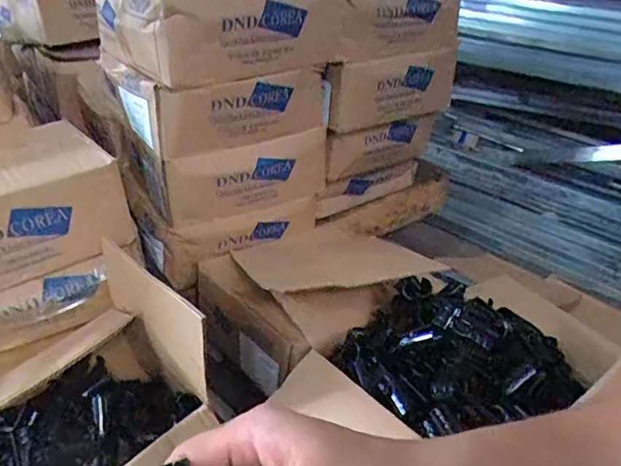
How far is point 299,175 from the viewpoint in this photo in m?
1.07

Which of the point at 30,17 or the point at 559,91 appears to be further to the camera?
the point at 559,91

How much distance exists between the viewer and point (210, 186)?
954 millimetres

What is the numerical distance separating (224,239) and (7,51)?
3.799 feet

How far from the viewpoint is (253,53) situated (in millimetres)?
901

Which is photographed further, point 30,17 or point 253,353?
point 30,17

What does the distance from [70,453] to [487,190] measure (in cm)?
150.2

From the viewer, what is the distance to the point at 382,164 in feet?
4.24

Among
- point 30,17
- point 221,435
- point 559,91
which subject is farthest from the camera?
point 559,91

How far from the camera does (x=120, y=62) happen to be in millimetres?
934

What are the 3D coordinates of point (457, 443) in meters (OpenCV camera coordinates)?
(0.077, 0.110, 0.285)

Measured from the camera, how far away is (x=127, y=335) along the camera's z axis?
37.06 inches

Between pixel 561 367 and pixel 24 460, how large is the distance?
755 mm

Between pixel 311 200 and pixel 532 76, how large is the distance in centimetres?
160.3

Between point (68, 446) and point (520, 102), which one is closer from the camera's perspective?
point (68, 446)

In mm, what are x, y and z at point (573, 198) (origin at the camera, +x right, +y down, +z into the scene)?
(887, -117, 1834)

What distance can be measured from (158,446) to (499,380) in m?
0.44

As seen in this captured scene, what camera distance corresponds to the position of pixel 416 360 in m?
0.70

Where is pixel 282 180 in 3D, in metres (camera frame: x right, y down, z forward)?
(-0.053, -0.098, 1.013)

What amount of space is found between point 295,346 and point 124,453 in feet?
0.90

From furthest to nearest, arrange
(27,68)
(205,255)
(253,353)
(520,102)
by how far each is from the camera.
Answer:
(520,102) > (27,68) > (205,255) > (253,353)

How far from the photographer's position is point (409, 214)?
1.45 m

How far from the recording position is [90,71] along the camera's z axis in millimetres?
1290
